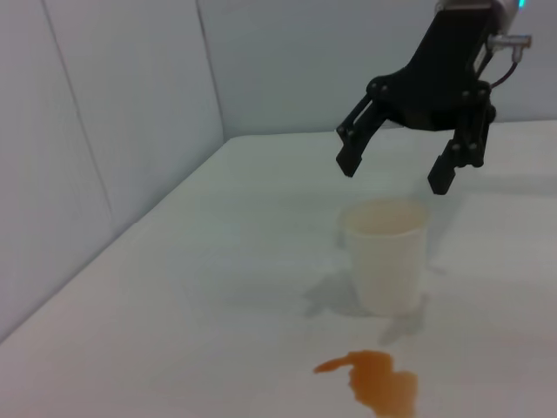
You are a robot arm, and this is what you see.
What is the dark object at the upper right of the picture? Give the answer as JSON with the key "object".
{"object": "robot gripper"}

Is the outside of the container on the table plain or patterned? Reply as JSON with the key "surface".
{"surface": "plain"}

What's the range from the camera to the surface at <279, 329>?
approximately 442 mm

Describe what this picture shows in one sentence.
A black robot gripper is held above a white cup on a white surface, with an orange-brown patch in front of the cup.

